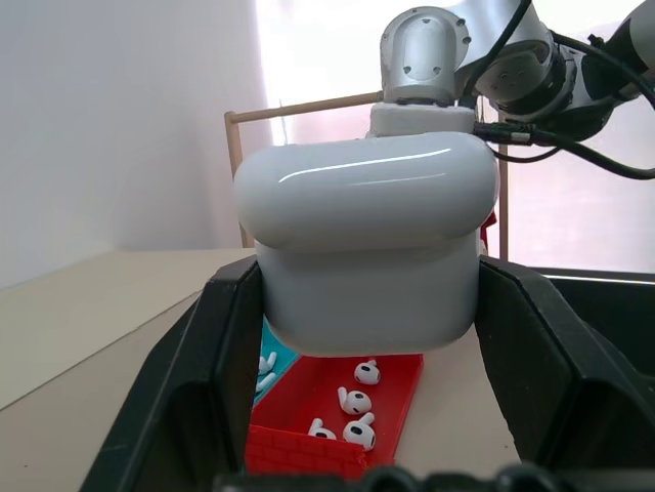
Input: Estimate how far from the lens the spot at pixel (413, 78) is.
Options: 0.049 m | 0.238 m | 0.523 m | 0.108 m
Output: 0.238 m
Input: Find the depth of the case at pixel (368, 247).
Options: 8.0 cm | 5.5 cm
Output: 8.0 cm
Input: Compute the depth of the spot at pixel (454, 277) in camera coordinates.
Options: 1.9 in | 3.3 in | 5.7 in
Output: 3.3 in
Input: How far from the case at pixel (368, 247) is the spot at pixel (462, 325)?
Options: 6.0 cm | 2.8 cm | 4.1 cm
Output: 2.8 cm
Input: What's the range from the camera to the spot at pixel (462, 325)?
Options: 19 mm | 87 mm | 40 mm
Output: 87 mm
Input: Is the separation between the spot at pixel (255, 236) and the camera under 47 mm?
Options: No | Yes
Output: No
